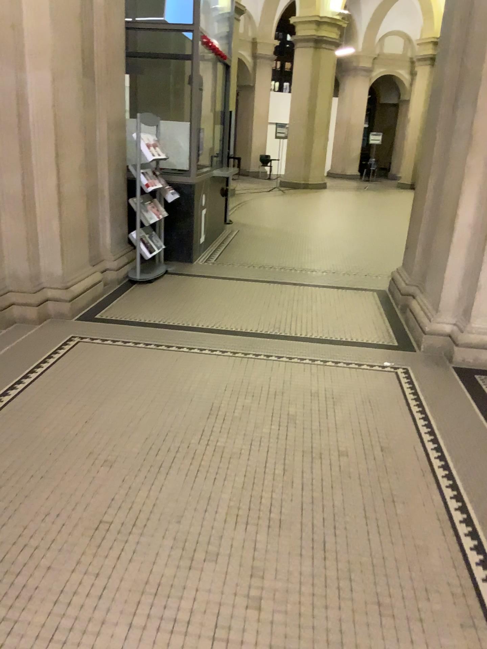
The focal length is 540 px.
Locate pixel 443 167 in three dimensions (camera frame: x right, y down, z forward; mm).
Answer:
(1537, -1146, 4105)

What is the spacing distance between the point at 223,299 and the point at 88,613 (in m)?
3.43

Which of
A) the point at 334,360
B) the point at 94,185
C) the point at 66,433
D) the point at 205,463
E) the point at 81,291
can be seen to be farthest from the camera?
the point at 94,185

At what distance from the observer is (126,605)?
1.74 m

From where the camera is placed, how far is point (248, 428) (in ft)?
9.37

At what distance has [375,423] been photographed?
9.82ft

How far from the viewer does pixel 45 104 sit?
3.84m

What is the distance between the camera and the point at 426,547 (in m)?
2.08

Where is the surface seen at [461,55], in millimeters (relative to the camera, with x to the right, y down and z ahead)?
(1628, -1944, 3994)

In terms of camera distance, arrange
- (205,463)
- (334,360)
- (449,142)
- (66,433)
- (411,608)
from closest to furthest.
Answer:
(411,608)
(205,463)
(66,433)
(334,360)
(449,142)

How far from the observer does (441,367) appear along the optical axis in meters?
3.81

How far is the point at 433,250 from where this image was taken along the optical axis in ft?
13.6

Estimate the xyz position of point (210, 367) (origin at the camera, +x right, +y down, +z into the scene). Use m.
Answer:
(-0.21, 0.33, 3.56)

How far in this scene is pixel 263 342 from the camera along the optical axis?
158 inches

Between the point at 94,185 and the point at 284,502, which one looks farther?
the point at 94,185

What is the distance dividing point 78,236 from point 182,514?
296 centimetres

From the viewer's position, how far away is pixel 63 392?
310 centimetres

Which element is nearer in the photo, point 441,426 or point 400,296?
point 441,426

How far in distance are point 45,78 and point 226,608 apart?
142 inches

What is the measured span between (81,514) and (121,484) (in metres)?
0.24

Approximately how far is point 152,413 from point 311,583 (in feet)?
4.46

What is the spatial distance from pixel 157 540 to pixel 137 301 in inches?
117

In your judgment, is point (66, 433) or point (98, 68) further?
point (98, 68)
